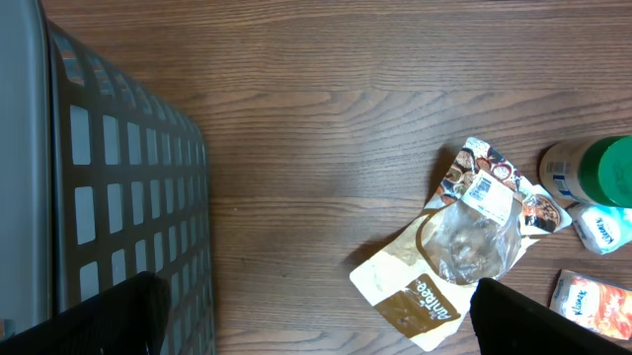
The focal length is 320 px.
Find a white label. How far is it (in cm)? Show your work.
Pixel: (488, 196)
Endpoints: (471, 184), (509, 210)
Size in the image = √((509 − 471)² + (210 − 184)²) = 46 px
Actual size ≈ 4.8 cm
Distance = focal length × actual size ÷ size in the image = 320 × 4.8 ÷ 46 = 33.4 cm
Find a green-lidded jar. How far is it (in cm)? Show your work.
Pixel: (587, 163)
Endpoints: (585, 138), (585, 201)
Size in the image = 201 − 138 = 63 px
Actual size ≈ 6.3 cm
Distance = focal length × actual size ÷ size in the image = 320 × 6.3 ÷ 63 = 32.0 cm
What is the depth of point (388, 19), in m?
0.365
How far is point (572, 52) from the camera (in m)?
0.358
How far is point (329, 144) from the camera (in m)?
0.374
